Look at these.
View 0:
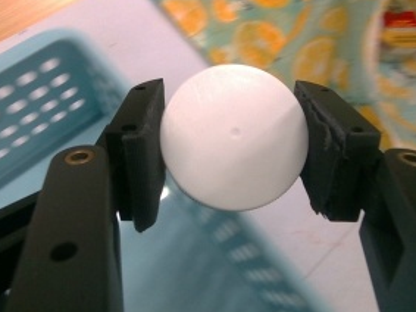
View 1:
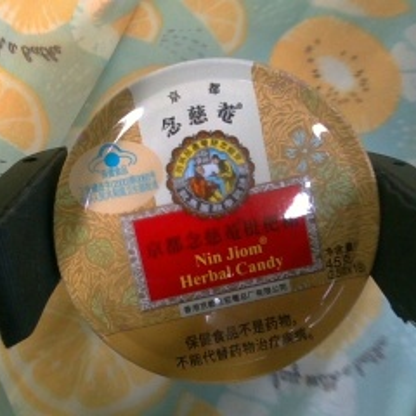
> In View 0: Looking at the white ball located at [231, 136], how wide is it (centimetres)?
4
